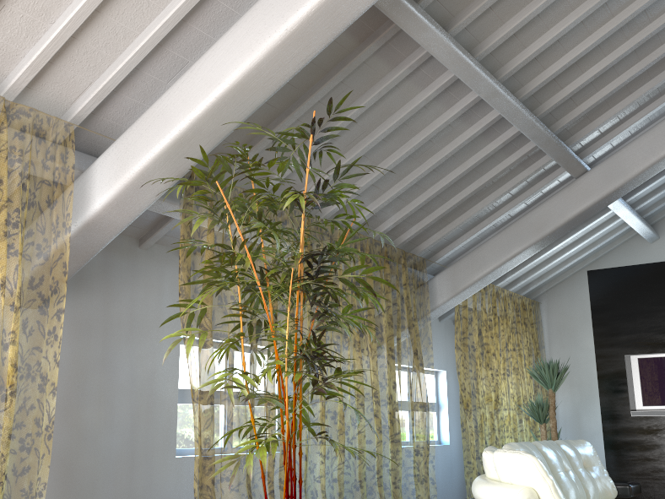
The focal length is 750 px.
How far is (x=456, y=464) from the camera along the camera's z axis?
31.7ft

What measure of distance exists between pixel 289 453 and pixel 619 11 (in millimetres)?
4191

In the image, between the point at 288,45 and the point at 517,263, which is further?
the point at 517,263

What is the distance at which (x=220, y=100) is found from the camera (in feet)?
12.7

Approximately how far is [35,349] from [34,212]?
167 cm

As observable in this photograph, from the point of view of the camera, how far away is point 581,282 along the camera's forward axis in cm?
1026

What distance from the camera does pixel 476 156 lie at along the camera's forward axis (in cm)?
660

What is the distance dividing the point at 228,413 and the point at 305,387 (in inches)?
207

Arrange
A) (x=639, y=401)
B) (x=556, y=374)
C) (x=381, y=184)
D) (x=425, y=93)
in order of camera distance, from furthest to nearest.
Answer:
(x=639, y=401) → (x=556, y=374) → (x=381, y=184) → (x=425, y=93)

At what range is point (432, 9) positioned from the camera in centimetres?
482

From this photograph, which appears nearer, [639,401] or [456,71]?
[456,71]

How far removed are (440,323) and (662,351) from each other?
9.10ft

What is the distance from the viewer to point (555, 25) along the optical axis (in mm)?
5481

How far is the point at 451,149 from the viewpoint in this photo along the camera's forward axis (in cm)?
627

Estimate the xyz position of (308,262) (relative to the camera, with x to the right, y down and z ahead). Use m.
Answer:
(-0.12, 0.06, 3.65)

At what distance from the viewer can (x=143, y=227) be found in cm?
557

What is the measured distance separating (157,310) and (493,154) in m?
3.24

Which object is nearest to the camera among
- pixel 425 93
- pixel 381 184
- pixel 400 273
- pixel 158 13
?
pixel 158 13

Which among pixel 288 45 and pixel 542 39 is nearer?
pixel 288 45

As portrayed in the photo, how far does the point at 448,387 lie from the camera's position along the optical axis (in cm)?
976

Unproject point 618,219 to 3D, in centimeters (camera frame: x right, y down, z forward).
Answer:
(347, -37, 920)

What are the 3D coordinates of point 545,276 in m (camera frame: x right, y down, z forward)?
(2.82, 0.36, 10.02)

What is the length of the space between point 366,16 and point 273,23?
1.10m
